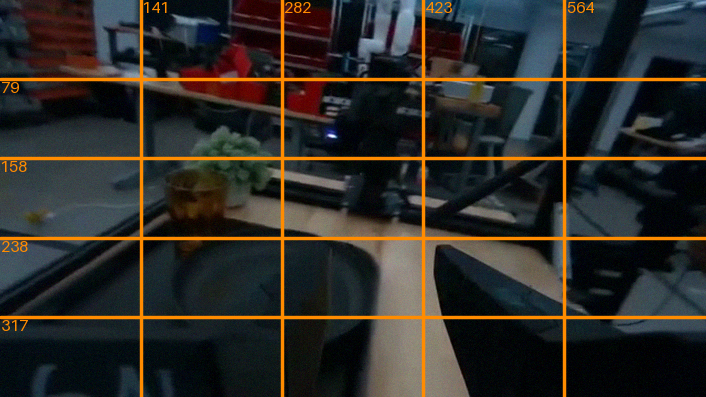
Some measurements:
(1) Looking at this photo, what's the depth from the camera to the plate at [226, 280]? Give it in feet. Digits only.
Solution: 1.6
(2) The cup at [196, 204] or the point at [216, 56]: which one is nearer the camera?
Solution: cup at [196, 204]
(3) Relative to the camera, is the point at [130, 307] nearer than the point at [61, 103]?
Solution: yep
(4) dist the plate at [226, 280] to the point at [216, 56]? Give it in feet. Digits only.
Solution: 6.9
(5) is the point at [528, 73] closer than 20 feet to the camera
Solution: yep
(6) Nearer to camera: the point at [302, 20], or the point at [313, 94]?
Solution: point at [313, 94]
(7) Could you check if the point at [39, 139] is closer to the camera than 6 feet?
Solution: nope
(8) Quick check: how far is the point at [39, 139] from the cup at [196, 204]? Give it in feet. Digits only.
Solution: 12.8
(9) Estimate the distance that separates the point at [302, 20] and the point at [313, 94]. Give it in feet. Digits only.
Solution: 6.3
